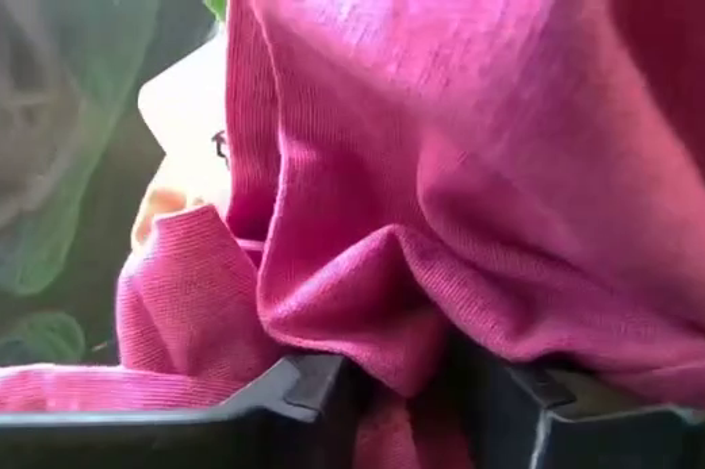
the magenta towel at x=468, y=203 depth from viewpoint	3.0 inches
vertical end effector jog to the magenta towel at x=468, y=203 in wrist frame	up 1.4 inches
